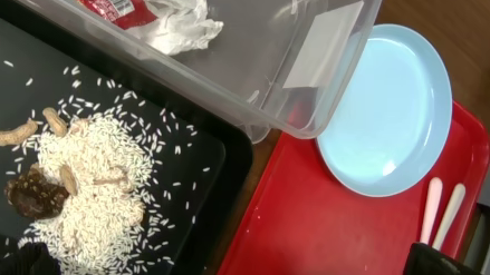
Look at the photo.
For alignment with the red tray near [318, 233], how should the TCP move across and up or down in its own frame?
Right by 3.7in and down by 7.6in
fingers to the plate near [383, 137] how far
About 14.3in
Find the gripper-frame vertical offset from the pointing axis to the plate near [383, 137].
Down by 4.5in
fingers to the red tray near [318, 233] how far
About 12.4in
